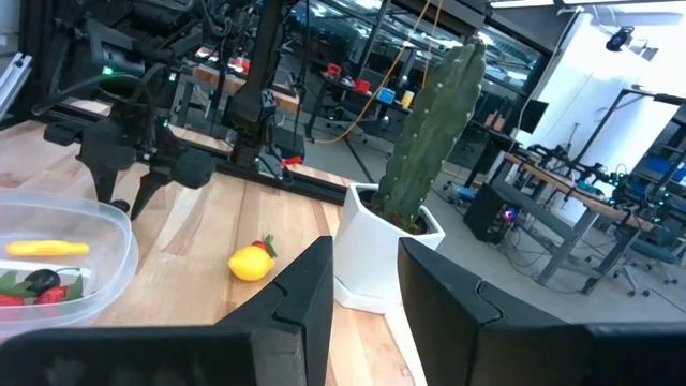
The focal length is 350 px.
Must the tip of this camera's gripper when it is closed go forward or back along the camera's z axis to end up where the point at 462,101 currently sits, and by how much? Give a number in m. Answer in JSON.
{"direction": "forward", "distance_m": 0.278}

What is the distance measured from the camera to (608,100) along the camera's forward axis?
4.353 m

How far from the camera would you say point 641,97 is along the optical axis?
378.1 cm

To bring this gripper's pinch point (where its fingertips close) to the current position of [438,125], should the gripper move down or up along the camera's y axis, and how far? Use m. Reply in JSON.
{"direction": "up", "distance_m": 0.095}

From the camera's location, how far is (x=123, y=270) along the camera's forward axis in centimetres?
32.6

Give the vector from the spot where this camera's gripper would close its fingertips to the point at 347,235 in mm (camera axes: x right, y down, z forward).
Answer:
(-2, 38, 348)

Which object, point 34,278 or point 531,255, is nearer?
point 34,278

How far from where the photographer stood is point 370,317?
0.474 meters

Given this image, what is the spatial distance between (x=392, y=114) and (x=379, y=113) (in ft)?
0.590

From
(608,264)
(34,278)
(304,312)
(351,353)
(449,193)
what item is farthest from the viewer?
(449,193)

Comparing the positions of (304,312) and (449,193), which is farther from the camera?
(449,193)

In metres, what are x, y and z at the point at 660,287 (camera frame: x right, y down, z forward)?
(3.663, 1.104, 3.970)

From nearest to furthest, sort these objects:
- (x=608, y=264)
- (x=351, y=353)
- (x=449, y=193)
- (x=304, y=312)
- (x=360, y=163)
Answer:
(x=304, y=312) → (x=351, y=353) → (x=608, y=264) → (x=360, y=163) → (x=449, y=193)

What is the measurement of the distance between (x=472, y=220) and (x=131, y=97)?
3.671 meters

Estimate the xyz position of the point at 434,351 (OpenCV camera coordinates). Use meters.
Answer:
(0.021, 0.037, 0.080)

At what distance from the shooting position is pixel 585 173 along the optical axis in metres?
3.435

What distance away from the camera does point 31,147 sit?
20.54 inches

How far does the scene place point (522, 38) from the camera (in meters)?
4.772

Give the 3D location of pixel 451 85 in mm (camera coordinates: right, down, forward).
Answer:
(121, -116, 381)

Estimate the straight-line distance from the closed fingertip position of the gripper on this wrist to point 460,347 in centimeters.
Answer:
4.5

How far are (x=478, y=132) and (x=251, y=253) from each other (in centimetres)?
478.4

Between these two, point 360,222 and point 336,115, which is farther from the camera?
point 336,115

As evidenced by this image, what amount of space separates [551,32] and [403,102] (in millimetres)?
2350

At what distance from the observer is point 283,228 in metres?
0.597

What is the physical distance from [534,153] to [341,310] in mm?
3885

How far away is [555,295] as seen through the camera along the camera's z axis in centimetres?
295.4

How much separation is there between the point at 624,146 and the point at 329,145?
11.089ft
